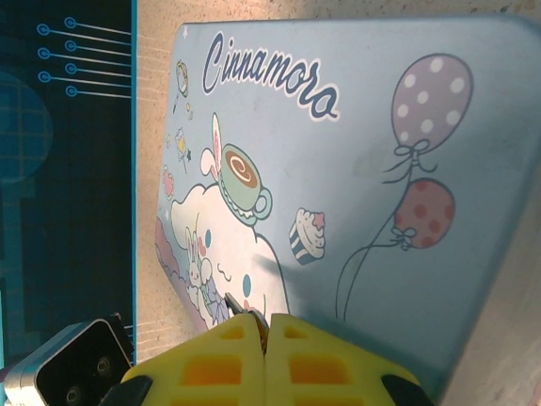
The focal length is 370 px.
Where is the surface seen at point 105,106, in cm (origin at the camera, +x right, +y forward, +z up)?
(-28.8, 63.1, 16.8)

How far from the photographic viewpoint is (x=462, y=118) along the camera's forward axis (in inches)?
2.42

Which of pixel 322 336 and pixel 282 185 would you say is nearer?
pixel 322 336

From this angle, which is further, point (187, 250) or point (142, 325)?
point (142, 325)

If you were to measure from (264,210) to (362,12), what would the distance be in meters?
0.12

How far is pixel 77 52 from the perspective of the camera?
0.60 m

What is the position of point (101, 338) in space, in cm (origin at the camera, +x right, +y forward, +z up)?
(-8.4, 18.0, -6.7)

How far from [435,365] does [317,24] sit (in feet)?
0.26

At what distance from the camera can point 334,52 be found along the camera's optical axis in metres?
0.09

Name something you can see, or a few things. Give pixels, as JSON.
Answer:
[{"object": "key", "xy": [238, 309]}]

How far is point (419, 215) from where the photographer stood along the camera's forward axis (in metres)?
0.07

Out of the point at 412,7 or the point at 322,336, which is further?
the point at 412,7

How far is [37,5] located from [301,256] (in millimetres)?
679

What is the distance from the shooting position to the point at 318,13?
0.669ft

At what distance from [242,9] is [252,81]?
0.642ft

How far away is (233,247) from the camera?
131 mm

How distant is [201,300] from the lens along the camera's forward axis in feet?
0.52

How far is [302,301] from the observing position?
0.322 ft
